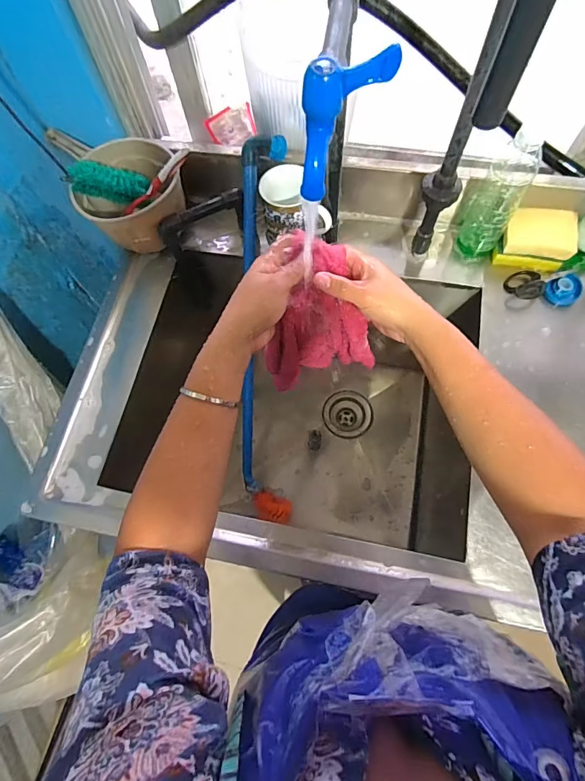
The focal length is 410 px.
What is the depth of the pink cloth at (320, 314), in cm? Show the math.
Edges: (320, 240), (320, 369)
True size ~ 15.7 cm
Size in pixels = 369 - 240 = 129 px
Depth = focal length * true size / size in pixels = 410 * 15.7 / 129 = 49.9 cm
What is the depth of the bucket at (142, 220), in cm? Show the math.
Edges: (69, 196), (184, 196)
True size ~ 19.8 cm
Size in pixels = 184 - 69 = 115 px
Depth = focal length * true size / size in pixels = 410 * 19.8 / 115 = 70.6 cm
